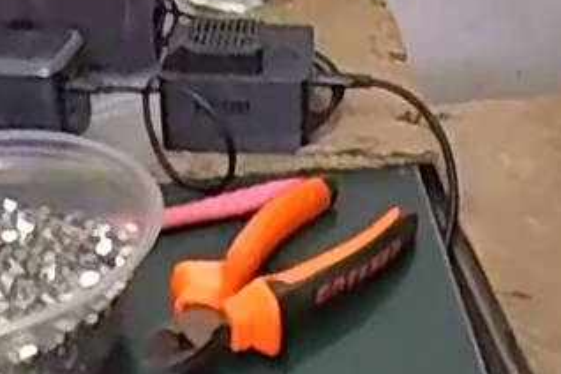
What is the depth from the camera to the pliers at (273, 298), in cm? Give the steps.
Edges: (161, 372), (398, 207)
Physical size across the view ≈ 12.5 cm
Apparent size = sqrt((398 - 161)^2 + (372 - 207)^2) = 289 px
Focal length ≈ 1140 px
Distance from the camera = focal length * physical size / apparent size = 1140 * 12.5 / 289 = 49.3 cm
